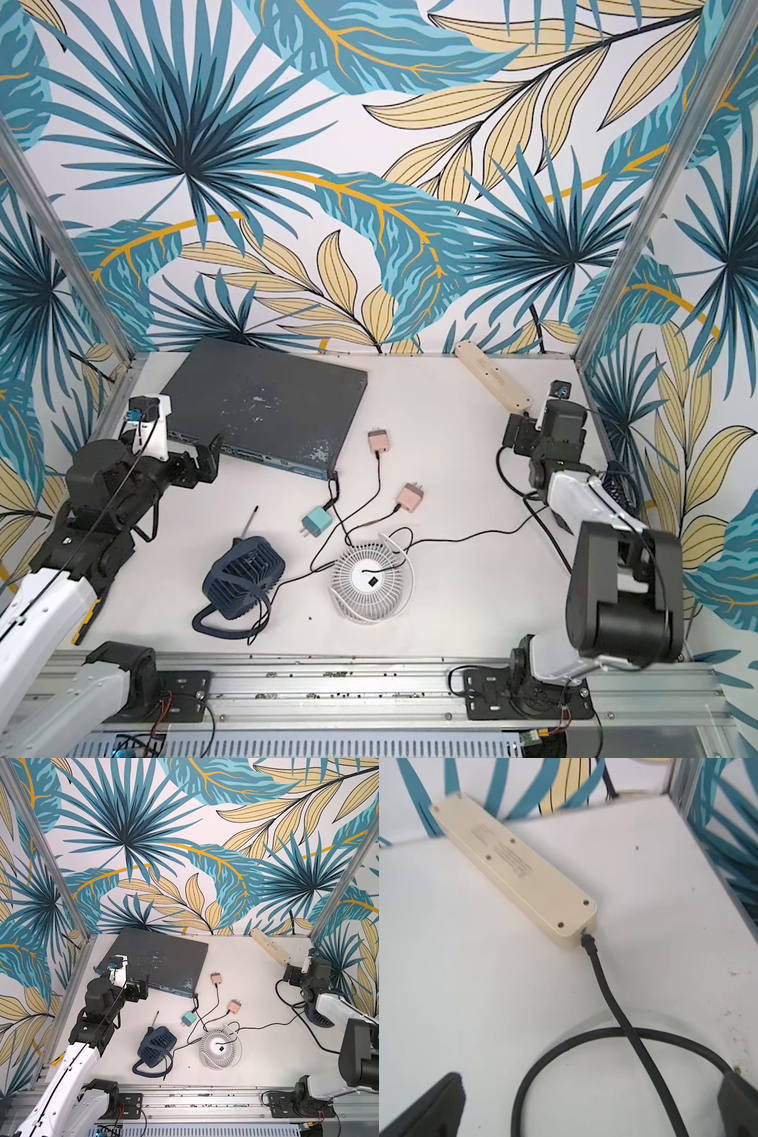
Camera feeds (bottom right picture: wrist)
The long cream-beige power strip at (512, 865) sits 231 millimetres from the gripper's fingertips.
